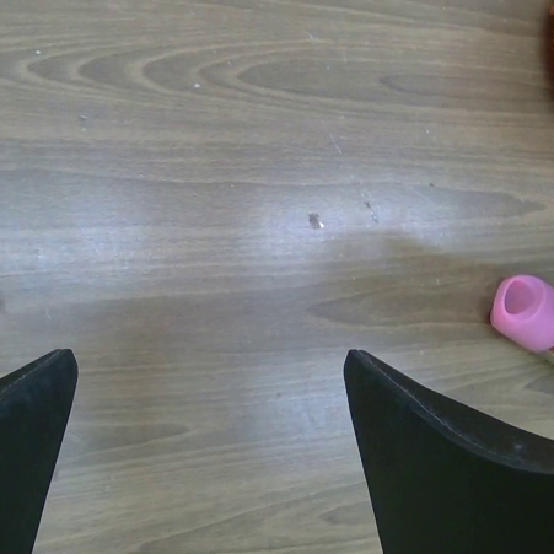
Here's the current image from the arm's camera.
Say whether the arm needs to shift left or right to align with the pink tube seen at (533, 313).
right

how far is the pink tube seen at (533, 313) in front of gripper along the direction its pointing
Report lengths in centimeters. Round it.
10cm

